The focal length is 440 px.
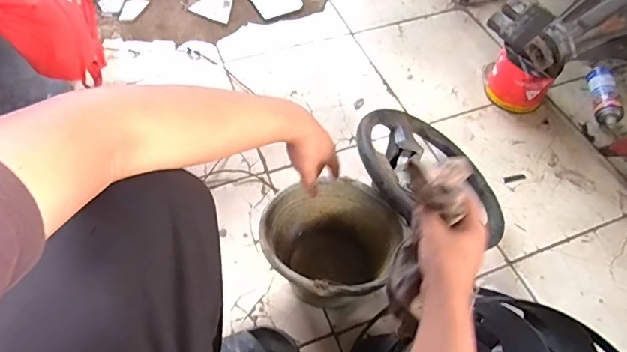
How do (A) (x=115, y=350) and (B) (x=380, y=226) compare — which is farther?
(B) (x=380, y=226)

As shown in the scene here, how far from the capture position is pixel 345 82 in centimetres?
119.3

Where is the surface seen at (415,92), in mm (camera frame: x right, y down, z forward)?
(270, -222, 1177)

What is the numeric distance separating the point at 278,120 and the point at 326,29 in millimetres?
872

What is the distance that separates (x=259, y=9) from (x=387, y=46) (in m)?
0.40

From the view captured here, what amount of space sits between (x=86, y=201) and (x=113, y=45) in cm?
102.0

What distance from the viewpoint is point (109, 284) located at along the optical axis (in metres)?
0.38

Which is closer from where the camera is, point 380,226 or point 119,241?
point 119,241

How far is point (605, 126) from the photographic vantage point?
3.599 ft

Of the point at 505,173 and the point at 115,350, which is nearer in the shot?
the point at 115,350

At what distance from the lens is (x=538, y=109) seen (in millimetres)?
1131

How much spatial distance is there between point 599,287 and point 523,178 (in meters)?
0.27

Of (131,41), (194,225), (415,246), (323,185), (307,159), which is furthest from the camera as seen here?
(131,41)

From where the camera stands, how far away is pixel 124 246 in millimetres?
388

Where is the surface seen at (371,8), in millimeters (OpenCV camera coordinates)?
(177, -511, 1351)

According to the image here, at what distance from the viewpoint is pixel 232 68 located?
1.24m

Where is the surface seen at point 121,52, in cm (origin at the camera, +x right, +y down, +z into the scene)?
(-53.1, -34.4, 122.7)

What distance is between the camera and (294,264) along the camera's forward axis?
35.19 inches

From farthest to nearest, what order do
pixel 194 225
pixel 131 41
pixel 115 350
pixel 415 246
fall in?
pixel 131 41 → pixel 415 246 → pixel 194 225 → pixel 115 350

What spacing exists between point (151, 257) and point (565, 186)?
94.8cm

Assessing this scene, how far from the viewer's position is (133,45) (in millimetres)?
1250

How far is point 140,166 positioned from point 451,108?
92.4cm

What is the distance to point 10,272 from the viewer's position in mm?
283
